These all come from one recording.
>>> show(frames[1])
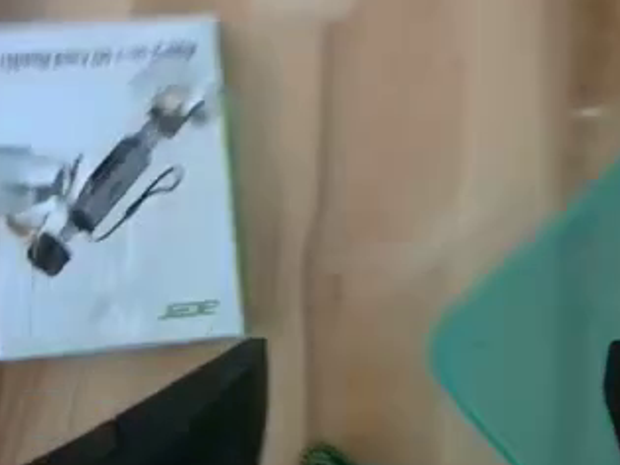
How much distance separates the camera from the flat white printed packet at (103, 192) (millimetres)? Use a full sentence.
The estimated depth of the flat white printed packet at (103, 192) from the camera is 226mm.
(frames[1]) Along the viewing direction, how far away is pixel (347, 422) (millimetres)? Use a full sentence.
The distance between the camera and pixel (347, 422) comes out to 236mm.
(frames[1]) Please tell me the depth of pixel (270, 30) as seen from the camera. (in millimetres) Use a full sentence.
The distance between the lens and pixel (270, 30) is 250mm.
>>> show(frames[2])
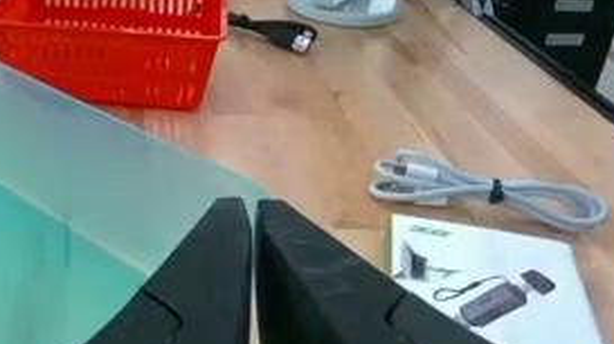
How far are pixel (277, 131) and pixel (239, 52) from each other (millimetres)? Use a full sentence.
A straight line from pixel (277, 131) to pixel (239, 52) would be 110mm long.
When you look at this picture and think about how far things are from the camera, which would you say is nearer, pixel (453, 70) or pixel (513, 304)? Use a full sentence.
Comparing pixel (453, 70) and pixel (513, 304), the smaller distance from the camera belongs to pixel (513, 304).
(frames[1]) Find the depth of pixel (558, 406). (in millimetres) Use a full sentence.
Relative to the camera, pixel (558, 406) sits at a depth of 237mm.
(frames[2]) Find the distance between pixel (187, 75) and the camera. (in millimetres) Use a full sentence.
In camera coordinates, pixel (187, 75) has a depth of 451mm.
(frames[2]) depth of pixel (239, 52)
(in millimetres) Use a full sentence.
Pixel (239, 52) appears at a camera distance of 553mm.
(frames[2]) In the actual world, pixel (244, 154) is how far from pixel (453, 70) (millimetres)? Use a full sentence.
Measured point to point, pixel (244, 154) and pixel (453, 70) are 217mm apart.
